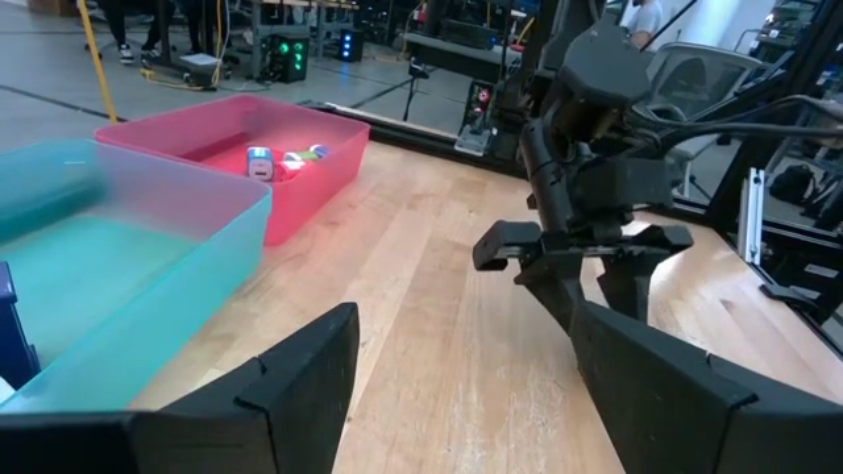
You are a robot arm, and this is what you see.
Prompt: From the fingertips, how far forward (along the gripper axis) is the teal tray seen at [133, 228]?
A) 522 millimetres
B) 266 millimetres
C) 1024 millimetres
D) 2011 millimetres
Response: B

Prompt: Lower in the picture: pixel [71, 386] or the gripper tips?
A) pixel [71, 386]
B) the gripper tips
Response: A

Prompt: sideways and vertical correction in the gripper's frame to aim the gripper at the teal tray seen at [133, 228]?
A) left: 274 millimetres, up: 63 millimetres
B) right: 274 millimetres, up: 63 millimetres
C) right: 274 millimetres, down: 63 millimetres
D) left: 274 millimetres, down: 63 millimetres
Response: D

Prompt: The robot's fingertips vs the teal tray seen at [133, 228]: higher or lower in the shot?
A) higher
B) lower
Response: B

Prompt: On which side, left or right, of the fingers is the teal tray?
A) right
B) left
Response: B

